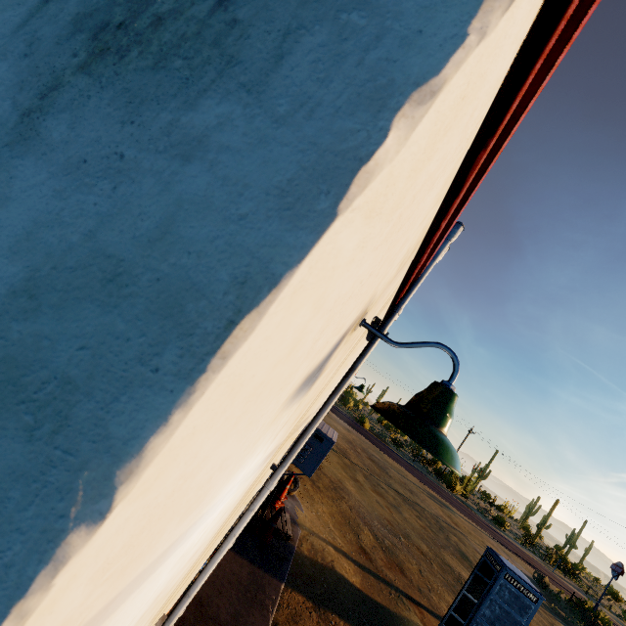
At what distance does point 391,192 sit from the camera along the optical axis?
0.57 m

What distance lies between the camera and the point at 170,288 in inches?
16.4

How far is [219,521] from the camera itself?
1.83 meters

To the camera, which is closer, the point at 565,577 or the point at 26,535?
the point at 26,535

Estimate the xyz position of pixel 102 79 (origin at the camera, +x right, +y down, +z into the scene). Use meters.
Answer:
(-0.35, -0.38, 0.52)

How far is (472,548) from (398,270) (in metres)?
25.1

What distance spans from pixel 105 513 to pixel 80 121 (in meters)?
0.57

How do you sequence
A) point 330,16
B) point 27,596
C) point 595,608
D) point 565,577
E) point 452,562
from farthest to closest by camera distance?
point 565,577 > point 595,608 > point 452,562 > point 330,16 > point 27,596

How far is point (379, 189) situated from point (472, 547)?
2630 cm

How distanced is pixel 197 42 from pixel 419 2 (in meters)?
0.35

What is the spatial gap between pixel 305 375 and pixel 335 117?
0.81 metres

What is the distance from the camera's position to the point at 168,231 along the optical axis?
1.43 ft

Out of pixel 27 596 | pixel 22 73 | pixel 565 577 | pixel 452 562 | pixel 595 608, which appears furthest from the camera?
pixel 565 577

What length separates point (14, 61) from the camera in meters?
0.55

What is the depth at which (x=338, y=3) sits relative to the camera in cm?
49

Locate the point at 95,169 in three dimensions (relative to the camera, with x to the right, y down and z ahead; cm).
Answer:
(-33, -22, 48)

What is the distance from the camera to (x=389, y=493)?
18.8 meters

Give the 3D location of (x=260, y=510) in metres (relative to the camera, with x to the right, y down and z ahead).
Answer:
(-1.25, 4.70, 7.46)

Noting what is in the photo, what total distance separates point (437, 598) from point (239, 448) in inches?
547

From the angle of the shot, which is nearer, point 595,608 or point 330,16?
point 330,16

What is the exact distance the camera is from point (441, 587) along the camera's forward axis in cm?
1141

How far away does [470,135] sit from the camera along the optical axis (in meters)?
0.93

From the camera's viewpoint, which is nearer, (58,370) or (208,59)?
(58,370)
